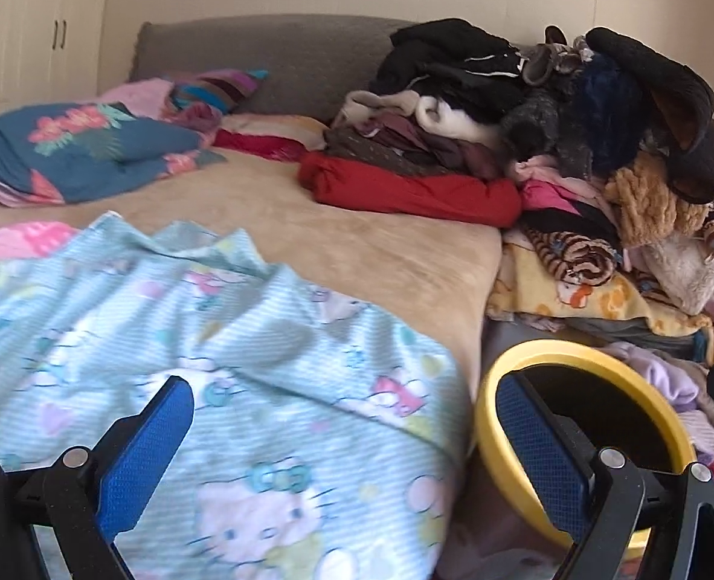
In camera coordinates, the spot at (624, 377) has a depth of 0.36 meters.
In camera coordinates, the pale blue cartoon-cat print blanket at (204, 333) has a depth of 0.35 meters.
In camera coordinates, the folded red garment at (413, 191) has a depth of 0.81 meters.
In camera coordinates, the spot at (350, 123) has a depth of 0.89 meters.
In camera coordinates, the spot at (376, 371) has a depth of 0.34 meters.
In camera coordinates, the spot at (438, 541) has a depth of 0.24 meters.
